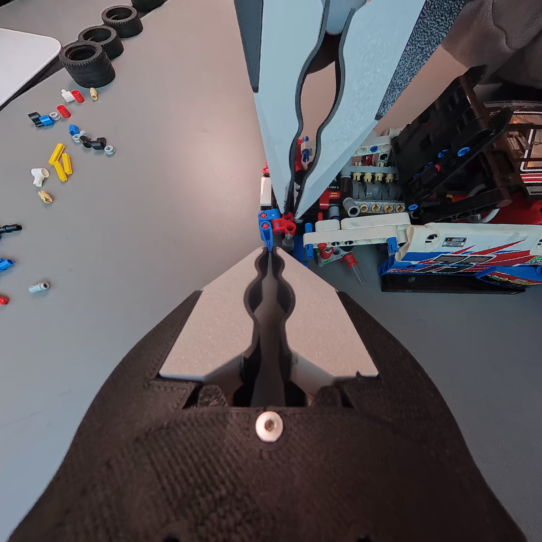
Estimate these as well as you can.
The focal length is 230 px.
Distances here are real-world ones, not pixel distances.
direct distance the spot at (483,138)–the spot at (518,426): 16 cm
the spot at (518,426) farther than the spot at (151,348) by: 6 cm
the spot at (481,145) to the spot at (6,95) dist: 41 cm
more distant: the spot at (239,50) or the spot at (481,145): the spot at (239,50)
